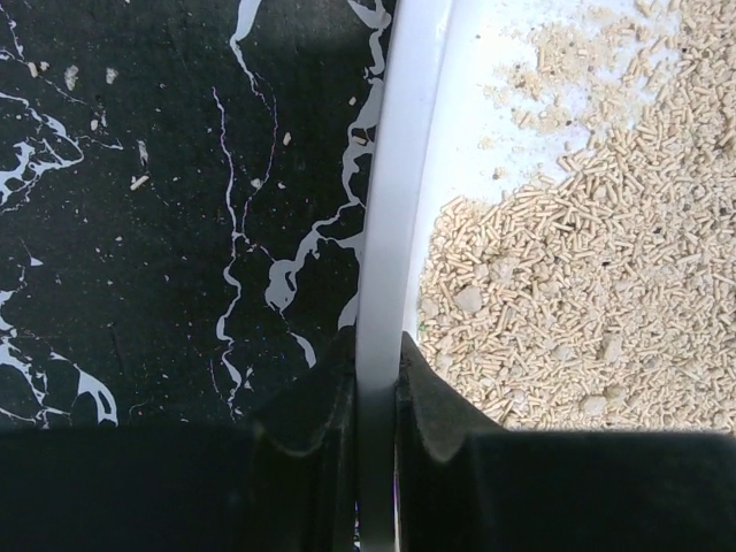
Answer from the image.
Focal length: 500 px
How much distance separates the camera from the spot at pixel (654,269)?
17.8cm
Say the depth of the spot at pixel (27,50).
14.9cm
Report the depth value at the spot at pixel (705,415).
20.7cm
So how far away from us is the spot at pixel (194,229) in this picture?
17.4cm
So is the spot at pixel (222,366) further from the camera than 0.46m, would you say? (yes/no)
no
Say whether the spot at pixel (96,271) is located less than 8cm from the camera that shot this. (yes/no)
no
